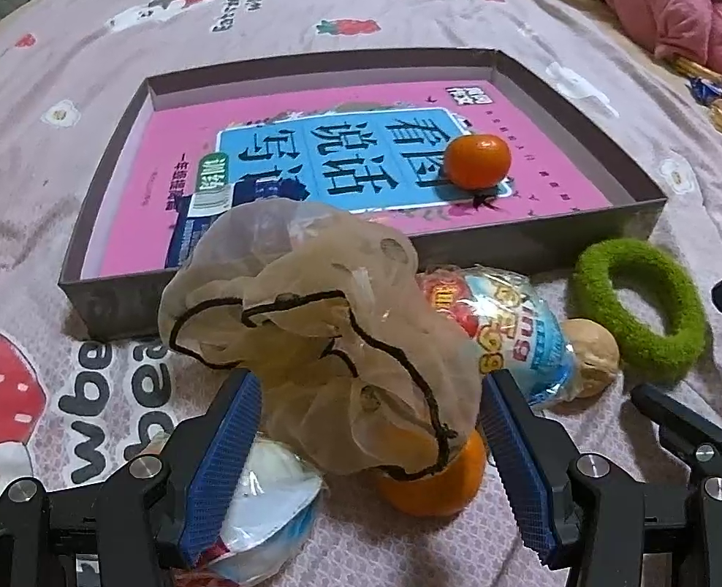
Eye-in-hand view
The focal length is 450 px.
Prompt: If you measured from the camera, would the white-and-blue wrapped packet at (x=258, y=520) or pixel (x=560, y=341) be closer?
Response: Closer: the white-and-blue wrapped packet at (x=258, y=520)

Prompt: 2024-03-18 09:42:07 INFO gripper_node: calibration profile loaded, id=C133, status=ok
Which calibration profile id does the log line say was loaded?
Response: C133

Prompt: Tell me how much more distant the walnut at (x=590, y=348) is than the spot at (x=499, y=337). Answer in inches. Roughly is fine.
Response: That's about 1 inch.

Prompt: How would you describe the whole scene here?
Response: Various small items are spread on a pale, patterned cloth in front of a shallow grey box with a pink and blue Chinese-printed cover lying inside. A sheer beige pouch with a dark cord sits in the middle, near shiny wrapped packets, orange fruits, a walnut-like object and a fuzzy green ring. Black gripper fingers with blue ridged pads reach in from the bottom.

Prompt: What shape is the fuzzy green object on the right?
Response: A ring

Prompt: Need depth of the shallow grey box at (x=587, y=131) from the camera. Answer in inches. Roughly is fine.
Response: Maybe 10 inches.

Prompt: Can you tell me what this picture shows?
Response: A gripper is positioned over a crumpled sheer beige pouch, with a shallow box, orange fruits, wrapped packets and a fuzzy green ring around it.

